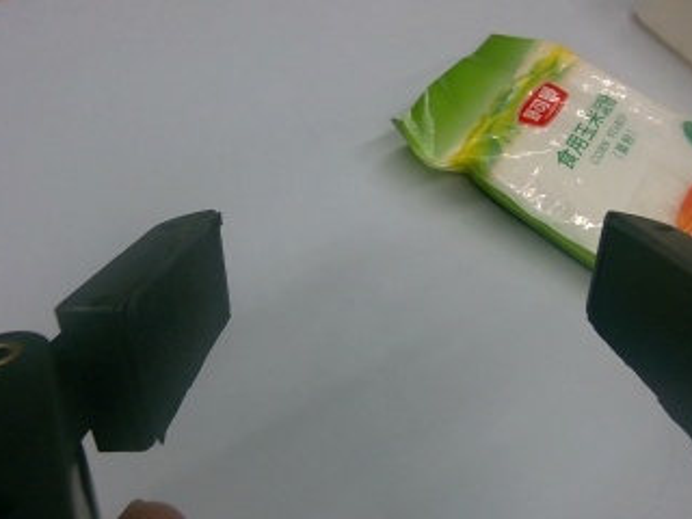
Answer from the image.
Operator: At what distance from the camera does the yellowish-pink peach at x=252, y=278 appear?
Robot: I can't see the yellowish-pink peach here.
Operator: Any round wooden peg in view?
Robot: no
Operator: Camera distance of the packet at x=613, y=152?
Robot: about 23.4 cm
